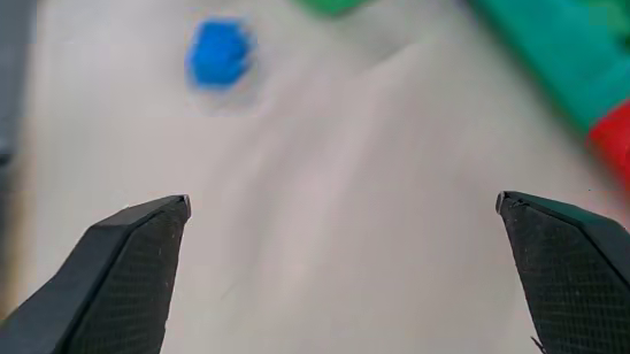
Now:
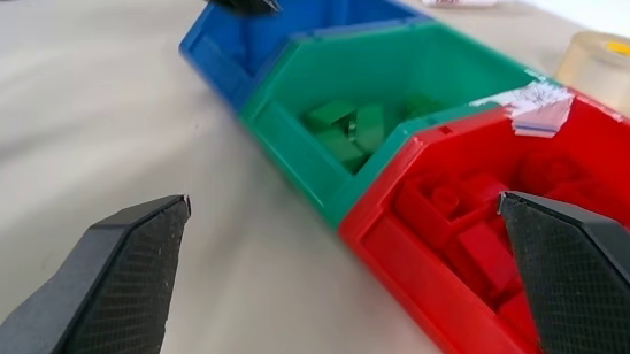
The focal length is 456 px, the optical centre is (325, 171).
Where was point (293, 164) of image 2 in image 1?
[527, 34]
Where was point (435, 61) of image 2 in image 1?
out of view
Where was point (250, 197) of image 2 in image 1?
[450, 70]
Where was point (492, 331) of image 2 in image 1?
out of view
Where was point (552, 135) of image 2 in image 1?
out of view
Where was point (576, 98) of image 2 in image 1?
out of view
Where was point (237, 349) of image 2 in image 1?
[426, 257]
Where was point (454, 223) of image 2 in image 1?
out of view
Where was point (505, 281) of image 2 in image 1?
out of view
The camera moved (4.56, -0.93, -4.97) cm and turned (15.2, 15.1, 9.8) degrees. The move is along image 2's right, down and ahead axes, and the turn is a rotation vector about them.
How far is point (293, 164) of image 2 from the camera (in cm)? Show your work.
Same point in image 1: (527, 34)
Lens distortion: small
With the camera's turn undone = (527, 34) rotated by (-15.2, -15.1, -9.8) degrees = (377, 145)
Disparity in x = 377 - 293 = 84 px
Pixels from centre = 377 - 325 = 52 px
Depth = (focal length * move right - pixels from centre * move ahead) / disparity = (456 * 4.56 - 52 * (-4.97)) / 84 = (2079.36 - (-258.44)) / 84 = 2337.8 / 84 = 27.8 cm
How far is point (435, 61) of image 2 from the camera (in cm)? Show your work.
Same point in image 1: out of view, so can't triangulate
Depth ≈ 36.9 cm
